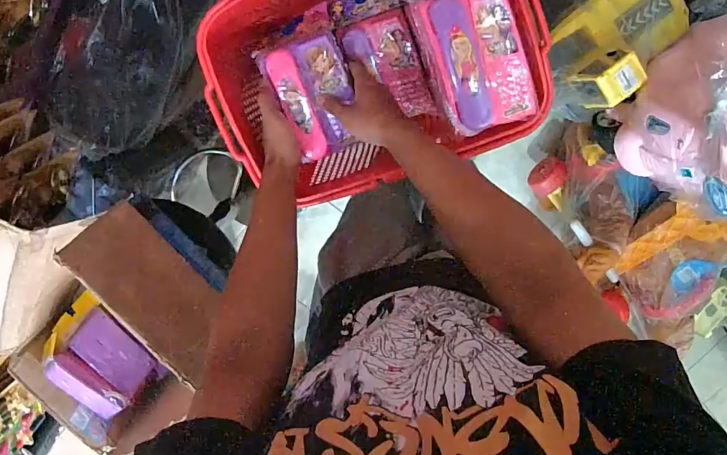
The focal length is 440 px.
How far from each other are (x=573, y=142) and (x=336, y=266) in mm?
824

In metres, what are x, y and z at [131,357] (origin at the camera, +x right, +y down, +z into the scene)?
(-0.464, 0.269, 0.779)

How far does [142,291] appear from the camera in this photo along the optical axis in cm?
51.3

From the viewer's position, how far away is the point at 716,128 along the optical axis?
22.49 inches

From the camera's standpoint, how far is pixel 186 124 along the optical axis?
3.647 feet

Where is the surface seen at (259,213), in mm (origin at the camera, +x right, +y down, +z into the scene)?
(-121, -16, 506)

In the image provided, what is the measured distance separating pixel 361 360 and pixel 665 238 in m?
1.020

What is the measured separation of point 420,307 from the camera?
0.379 meters

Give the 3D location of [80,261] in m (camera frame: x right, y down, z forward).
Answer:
(-0.361, 0.047, 0.482)

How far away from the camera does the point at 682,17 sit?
763 mm

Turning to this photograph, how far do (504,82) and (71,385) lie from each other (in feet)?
2.933

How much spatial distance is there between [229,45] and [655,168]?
876 millimetres

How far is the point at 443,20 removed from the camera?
434 mm

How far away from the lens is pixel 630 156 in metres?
0.851

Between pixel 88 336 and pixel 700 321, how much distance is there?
169.8 centimetres

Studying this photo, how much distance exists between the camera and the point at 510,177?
132.3 centimetres

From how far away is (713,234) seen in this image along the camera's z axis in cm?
85.2

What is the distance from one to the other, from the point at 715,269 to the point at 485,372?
1.041 meters
